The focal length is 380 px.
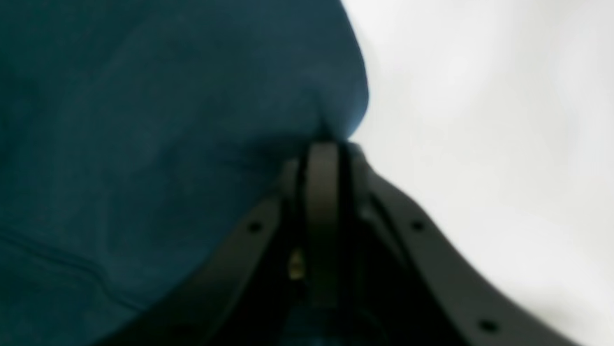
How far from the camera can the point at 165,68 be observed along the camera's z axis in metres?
0.131

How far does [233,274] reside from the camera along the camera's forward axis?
7.1cm

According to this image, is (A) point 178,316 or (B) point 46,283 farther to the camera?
(B) point 46,283

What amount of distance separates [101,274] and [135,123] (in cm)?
5.3

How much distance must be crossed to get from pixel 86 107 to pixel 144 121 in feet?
0.067

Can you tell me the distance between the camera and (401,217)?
0.277 ft

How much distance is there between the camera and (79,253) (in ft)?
0.449

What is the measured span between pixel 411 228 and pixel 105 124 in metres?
0.108

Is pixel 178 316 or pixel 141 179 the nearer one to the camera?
pixel 178 316

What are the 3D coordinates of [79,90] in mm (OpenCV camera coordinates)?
(-75, -27, 135)

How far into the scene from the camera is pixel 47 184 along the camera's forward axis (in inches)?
5.38

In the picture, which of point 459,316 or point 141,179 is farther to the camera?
point 141,179

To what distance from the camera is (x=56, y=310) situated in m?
0.138

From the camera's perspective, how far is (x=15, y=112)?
0.445 feet

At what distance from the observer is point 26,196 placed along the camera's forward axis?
0.450 ft

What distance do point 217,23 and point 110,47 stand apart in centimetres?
3.7

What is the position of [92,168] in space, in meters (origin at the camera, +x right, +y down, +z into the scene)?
(-0.072, -0.001, 0.136)

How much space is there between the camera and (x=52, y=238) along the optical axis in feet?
0.450

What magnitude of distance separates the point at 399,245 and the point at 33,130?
128 mm

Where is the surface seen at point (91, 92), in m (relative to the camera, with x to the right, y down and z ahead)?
(-0.071, -0.026, 0.134)

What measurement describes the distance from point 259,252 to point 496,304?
0.044m
